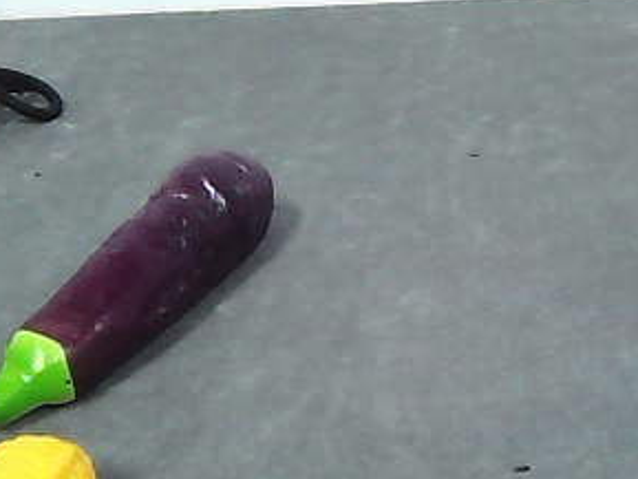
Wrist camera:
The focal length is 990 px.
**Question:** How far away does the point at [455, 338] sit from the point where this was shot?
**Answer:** 36.9 cm

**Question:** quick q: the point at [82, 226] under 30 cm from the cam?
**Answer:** no

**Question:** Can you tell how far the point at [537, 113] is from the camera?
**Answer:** 55.7 cm

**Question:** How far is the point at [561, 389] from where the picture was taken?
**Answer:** 33.6 cm

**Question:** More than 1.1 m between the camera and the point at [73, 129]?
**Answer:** no

